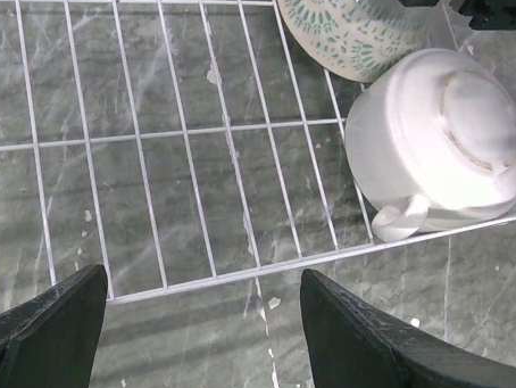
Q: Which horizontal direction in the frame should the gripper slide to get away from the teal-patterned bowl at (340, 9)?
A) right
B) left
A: B
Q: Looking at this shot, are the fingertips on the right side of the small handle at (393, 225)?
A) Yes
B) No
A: B
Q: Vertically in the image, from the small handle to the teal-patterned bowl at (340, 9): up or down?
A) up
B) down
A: A
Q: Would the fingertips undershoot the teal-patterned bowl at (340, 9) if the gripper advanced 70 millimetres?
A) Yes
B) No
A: A
